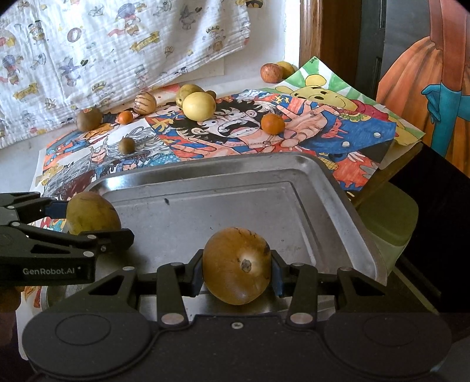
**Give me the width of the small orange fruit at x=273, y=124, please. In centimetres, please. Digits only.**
3.8

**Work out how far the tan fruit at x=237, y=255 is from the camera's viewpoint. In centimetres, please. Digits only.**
11.7

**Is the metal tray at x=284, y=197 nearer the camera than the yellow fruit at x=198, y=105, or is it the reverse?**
metal tray

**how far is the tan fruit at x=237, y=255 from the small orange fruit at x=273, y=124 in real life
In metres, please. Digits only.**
0.255

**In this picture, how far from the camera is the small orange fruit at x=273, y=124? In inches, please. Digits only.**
12.5

